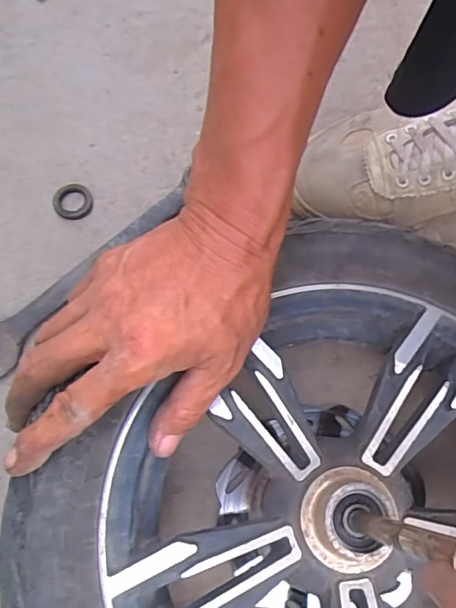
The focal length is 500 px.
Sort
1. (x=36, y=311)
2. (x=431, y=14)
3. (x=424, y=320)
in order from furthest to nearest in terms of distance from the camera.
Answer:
(x=36, y=311)
(x=424, y=320)
(x=431, y=14)

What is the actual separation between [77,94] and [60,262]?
0.543ft

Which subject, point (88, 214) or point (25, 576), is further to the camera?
point (88, 214)

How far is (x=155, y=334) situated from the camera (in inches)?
9.85

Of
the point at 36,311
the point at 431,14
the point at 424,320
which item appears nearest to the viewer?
the point at 431,14

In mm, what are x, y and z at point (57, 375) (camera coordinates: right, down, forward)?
(-93, 39, 272)

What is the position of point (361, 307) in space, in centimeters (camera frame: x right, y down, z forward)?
(8.5, 0.2, 31.8)

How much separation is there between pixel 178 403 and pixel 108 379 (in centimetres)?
4.2

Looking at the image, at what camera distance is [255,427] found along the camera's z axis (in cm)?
29.0

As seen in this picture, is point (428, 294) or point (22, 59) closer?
point (428, 294)

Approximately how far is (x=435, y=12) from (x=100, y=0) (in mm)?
365

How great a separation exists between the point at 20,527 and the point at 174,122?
34.5 cm

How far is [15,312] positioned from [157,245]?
6.71 inches

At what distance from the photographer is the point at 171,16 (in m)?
0.491

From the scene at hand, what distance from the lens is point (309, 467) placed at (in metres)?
0.295

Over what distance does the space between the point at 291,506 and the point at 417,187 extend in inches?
9.88

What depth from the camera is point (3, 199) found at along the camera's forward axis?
1.384ft

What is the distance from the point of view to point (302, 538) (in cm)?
28.0

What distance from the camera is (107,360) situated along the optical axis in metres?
0.253

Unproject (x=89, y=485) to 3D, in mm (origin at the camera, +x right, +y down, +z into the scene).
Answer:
(-74, 97, 265)

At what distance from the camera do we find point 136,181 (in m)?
0.433

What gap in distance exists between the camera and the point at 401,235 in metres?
0.327

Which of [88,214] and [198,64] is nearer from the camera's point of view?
[88,214]
